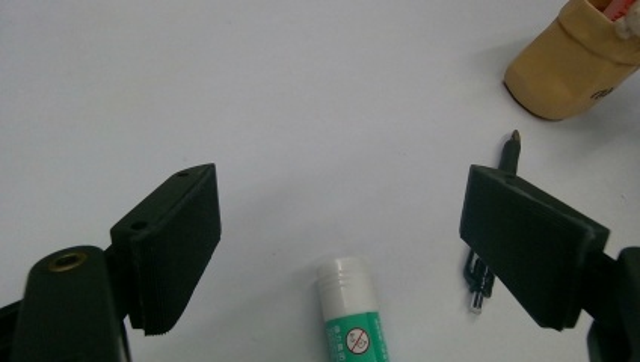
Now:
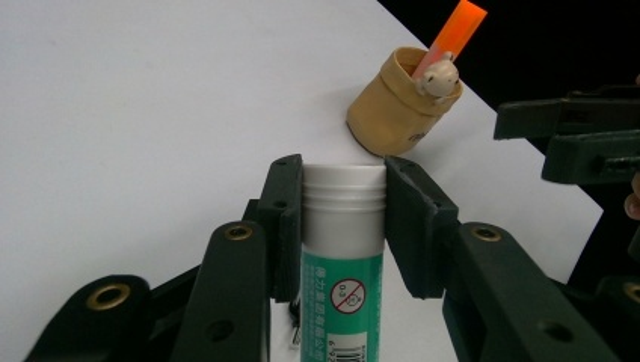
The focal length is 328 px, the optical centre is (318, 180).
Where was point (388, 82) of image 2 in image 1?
[571, 27]
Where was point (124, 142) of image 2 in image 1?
[296, 107]
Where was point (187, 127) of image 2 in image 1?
[347, 92]
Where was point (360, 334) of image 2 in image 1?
moved
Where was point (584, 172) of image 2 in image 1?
moved
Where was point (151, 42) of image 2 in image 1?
[305, 13]
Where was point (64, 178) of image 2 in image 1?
[254, 139]
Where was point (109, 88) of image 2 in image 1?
[277, 58]
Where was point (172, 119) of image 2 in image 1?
[333, 85]
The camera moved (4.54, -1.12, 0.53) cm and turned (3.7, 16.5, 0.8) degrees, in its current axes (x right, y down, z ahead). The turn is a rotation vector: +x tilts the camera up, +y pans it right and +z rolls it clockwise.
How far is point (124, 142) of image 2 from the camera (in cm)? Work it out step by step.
In image 1: (296, 107)
Lens distortion: small
Corrected for the turn = (296, 107) rotated by (-3.7, -16.5, -0.8) degrees = (196, 126)
Shift in x = 196 - 124 = 72 px
Pixels from centre = 196 - 318 = -122 px
Depth = (focal length * move right - pixels from centre * move ahead) / shift = (328 * 4.54 - (-122) * 0.53) / 72 = (1489.12 - (-64.66)) / 72 = 1553.78 / 72 = 21.6 cm
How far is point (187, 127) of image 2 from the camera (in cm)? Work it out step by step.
In image 1: (347, 92)
Lens distortion: small
Corrected for the turn = (347, 92) rotated by (-3.7, -16.5, -0.8) degrees = (251, 113)
Shift in x = 251 - 187 = 64 px
Pixels from centre = 251 - 318 = -67 px
Depth = (focal length * move right - pixels from centre * move ahead) / shift = (328 * 4.54 - (-67) * 0.53) / 64 = (1489.12 - (-35.51)) / 64 = 1524.63 / 64 = 23.8 cm
